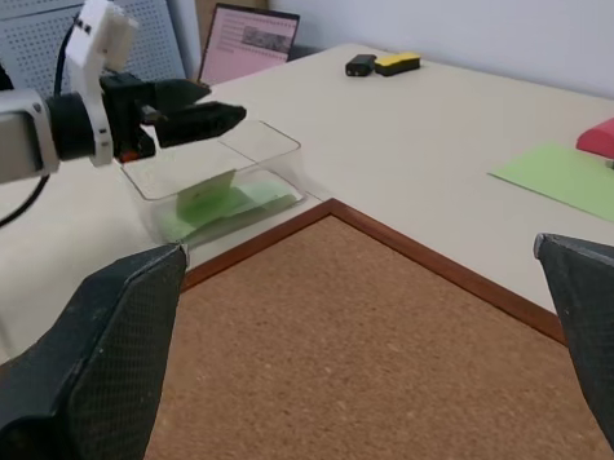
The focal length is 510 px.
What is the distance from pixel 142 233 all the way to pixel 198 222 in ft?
0.214

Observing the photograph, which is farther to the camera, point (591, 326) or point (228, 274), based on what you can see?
point (228, 274)

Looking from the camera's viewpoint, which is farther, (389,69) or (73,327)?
(389,69)

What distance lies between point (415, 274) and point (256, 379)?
13.3cm

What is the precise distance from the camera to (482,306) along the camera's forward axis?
32.2 cm

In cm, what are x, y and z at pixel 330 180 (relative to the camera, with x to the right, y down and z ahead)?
(2.3, -5.0, 50.6)

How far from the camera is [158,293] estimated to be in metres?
0.085

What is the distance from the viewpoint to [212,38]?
124.5 centimetres

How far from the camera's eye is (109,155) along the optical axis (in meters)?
0.386

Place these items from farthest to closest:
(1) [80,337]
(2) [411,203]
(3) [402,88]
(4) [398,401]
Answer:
(3) [402,88]
(2) [411,203]
(4) [398,401]
(1) [80,337]

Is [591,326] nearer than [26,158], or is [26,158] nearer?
[591,326]

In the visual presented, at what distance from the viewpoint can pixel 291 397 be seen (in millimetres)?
283

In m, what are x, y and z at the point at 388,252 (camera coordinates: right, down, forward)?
(0.061, 0.017, 0.382)

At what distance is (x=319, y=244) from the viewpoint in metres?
0.401

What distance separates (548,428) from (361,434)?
0.091m

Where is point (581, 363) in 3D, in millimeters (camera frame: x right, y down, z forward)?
(47, 23, 87)

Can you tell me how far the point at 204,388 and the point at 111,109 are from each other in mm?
215

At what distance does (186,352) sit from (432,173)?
0.962ft

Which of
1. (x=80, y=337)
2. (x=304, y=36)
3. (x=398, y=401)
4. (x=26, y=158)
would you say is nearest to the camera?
(x=80, y=337)

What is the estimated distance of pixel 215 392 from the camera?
292 millimetres

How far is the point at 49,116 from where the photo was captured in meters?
0.358

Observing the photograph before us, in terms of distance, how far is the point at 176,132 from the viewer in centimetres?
41.0
